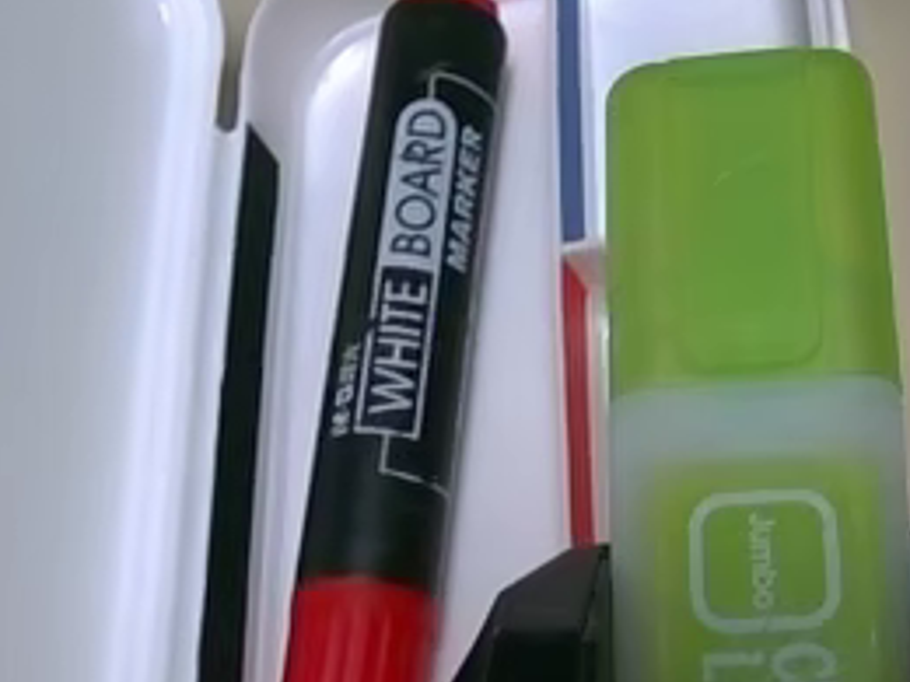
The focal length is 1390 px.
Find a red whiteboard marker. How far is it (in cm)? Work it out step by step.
Position in the image: (386, 410)
Edges: (322, 415), (457, 432)
Apparent span = sqrt((457 - 322)^2 + (432 - 415)^2) = 136 px
Real span: about 1.7 cm
Distance = focal length * real span / apparent span = 1390 * 1.7 / 136 = 17.4 cm
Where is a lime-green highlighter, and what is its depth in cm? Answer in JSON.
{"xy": [750, 568], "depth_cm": 10.6}
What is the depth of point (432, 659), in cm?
16.8
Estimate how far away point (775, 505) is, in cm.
10.7
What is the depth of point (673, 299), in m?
0.11
